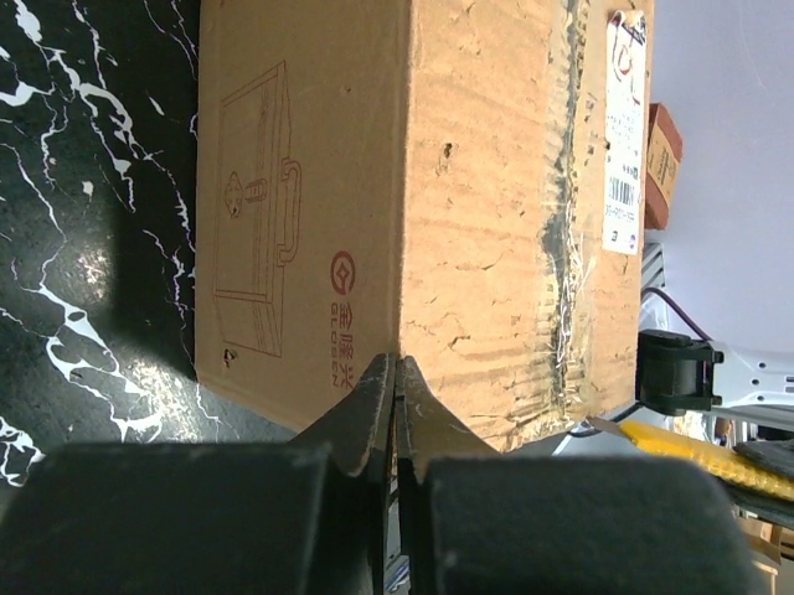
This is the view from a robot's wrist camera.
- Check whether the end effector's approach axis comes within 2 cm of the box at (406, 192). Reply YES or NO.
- NO
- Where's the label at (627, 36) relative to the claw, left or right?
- My answer: right.
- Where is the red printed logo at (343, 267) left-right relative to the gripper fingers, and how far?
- Estimate: 1.6 cm left.
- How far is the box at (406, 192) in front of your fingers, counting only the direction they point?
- 3.3 cm from the fingertips.
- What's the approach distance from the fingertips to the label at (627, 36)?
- Close to 17.0 cm.
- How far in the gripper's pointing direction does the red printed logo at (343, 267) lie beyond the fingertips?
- Roughly 2.8 cm.
